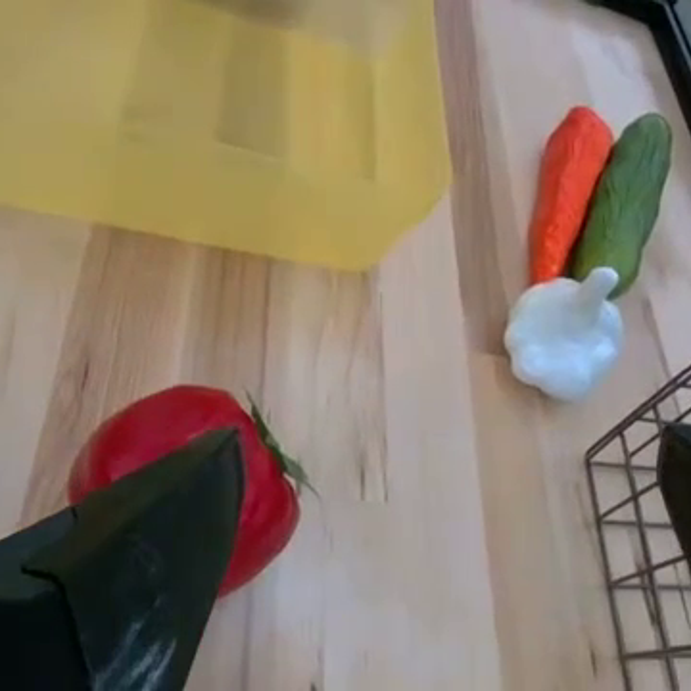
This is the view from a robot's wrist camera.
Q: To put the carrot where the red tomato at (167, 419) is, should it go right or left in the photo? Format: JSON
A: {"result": "left"}
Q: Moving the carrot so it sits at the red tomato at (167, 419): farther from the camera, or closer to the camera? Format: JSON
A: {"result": "closer"}
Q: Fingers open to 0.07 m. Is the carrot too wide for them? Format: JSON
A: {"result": false}
